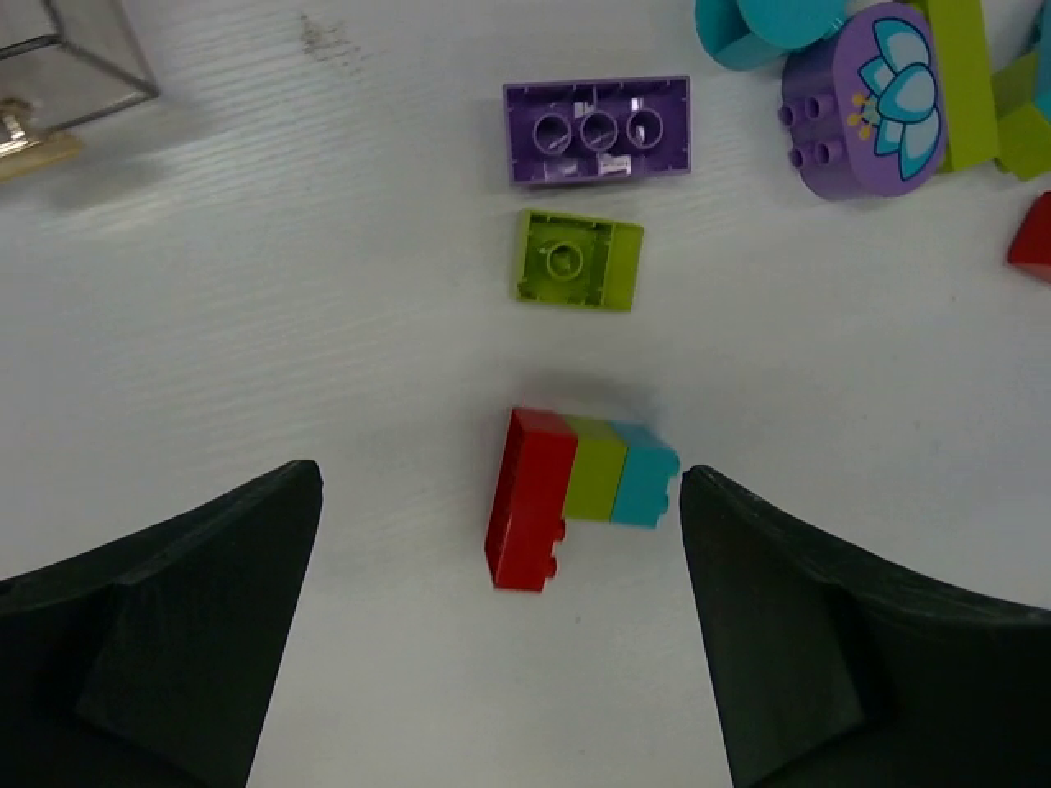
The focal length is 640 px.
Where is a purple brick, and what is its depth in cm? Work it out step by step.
Location: (603, 130)
Endpoints: (507, 135), (688, 126)
Size in pixels = sqrt((688 - 507)^2 + (135 - 126)^2) = 181 px
Actual size: about 6.2 cm
Distance from the camera = focal length * actual size / size in pixels = 640 * 6.2 / 181 = 21.9 cm
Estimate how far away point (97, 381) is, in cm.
22.5
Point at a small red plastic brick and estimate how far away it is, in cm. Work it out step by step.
Location: (527, 526)
Endpoints: (514, 589), (550, 412)
Size in pixels = sqrt((550 - 514)^2 + (589 - 412)^2) = 181 px
Actual size: about 6.8 cm
Distance from the camera = focal length * actual size / size in pixels = 640 * 6.8 / 181 = 24.0 cm
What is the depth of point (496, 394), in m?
0.251
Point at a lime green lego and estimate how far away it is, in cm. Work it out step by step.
Location: (578, 261)
Endpoints: (573, 306), (582, 218)
Size in pixels = sqrt((582 - 573)^2 + (306 - 218)^2) = 88 px
Actual size: about 3.1 cm
Distance from the camera = focal length * actual size / size in pixels = 640 * 3.1 / 88 = 22.5 cm
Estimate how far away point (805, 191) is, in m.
0.250
